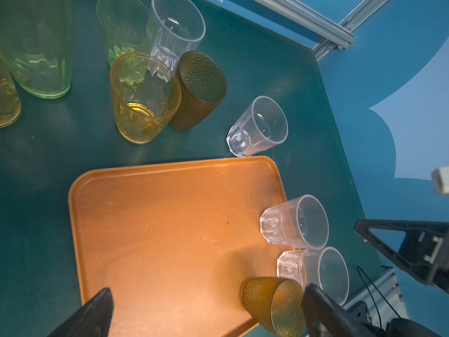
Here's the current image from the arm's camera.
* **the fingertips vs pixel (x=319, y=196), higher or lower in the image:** lower
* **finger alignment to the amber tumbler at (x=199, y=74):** 0.8 cm left, 9.9 cm up
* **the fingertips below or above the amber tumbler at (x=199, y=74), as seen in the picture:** below
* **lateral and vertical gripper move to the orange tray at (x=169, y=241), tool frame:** 5.4 cm left, 10.8 cm down
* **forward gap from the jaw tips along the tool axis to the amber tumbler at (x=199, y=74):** 23.2 cm
